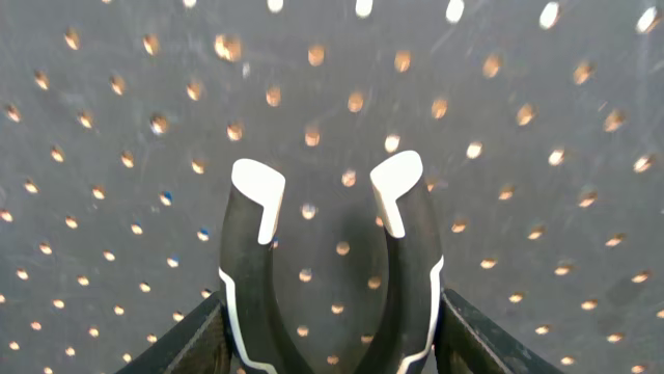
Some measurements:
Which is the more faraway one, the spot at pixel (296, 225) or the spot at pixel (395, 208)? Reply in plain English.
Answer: The spot at pixel (296, 225) sits farther back.
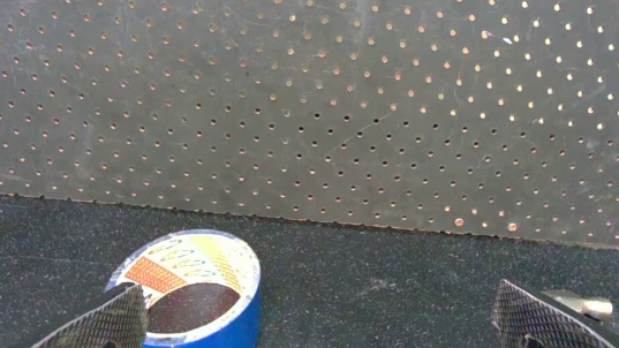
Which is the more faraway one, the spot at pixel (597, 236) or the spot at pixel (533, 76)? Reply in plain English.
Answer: The spot at pixel (597, 236) sits farther back.
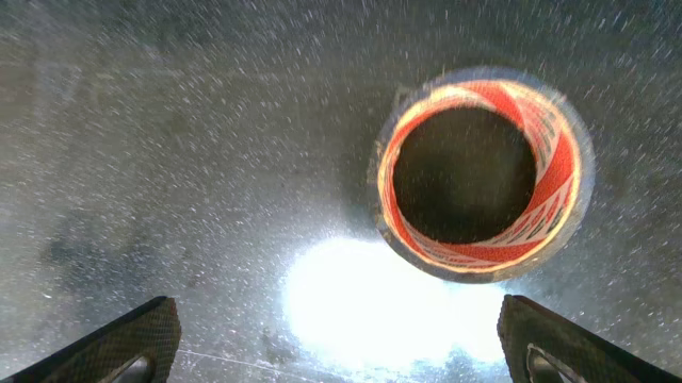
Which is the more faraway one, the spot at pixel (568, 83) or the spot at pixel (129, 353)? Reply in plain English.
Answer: The spot at pixel (568, 83) sits farther back.
